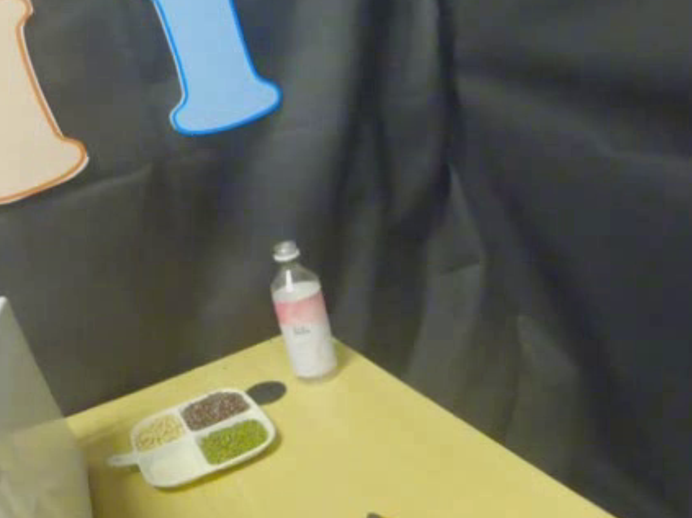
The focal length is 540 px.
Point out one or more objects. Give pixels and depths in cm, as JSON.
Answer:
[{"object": "food tray", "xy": [200, 437], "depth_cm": 52.7}]

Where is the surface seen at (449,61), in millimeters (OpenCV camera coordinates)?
(184, -366, 794)

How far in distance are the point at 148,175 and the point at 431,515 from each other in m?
0.54

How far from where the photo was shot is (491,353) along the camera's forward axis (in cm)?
89.2

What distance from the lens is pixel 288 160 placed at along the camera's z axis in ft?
2.33

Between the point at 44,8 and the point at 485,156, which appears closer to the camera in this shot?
the point at 44,8

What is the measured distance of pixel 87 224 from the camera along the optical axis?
23.41 inches

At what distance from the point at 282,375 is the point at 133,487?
0.26 m

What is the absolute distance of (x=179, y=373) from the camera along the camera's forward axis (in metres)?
0.70

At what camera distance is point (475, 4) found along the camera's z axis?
2.363 ft

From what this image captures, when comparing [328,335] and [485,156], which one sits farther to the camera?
[485,156]

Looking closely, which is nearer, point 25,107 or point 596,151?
point 25,107

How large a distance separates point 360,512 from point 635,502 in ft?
2.09

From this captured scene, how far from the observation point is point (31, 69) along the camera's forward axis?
1.700ft

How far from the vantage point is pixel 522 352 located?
867mm

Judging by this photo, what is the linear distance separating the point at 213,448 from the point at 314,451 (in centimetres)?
11.1

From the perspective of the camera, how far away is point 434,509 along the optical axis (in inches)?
15.19

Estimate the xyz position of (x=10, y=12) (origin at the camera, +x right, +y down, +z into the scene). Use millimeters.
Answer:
(-385, -373, 486)
